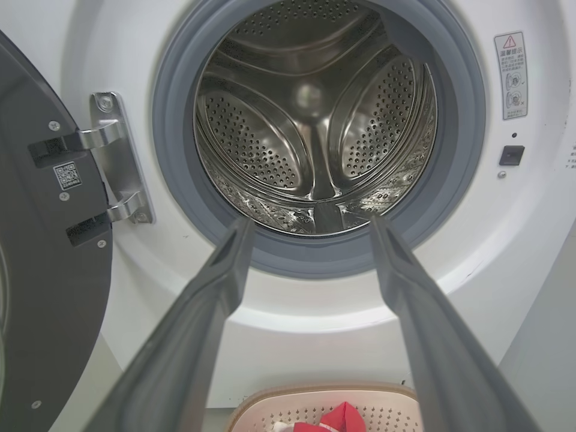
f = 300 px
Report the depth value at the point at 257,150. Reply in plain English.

The point at 257,150 lies at roughly 72.6 cm from the camera.

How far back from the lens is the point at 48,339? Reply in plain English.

The scene depth at the point at 48,339 is 28.0 cm.

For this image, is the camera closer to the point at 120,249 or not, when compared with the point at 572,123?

No.

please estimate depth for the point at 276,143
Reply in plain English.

The camera sees the point at 276,143 at a depth of 71.0 cm.

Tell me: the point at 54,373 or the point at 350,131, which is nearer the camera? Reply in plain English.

Between the point at 54,373 and the point at 350,131, the lens is nearest to the point at 54,373.

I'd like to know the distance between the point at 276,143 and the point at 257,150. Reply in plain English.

The actual distance between the point at 276,143 and the point at 257,150 is close to 5.2 cm.

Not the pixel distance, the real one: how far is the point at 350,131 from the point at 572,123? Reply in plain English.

The straight-line distance between the point at 350,131 and the point at 572,123 is 46.7 cm.

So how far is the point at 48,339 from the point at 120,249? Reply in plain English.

Measured point to point, the point at 48,339 and the point at 120,249 are 11.1 cm apart.

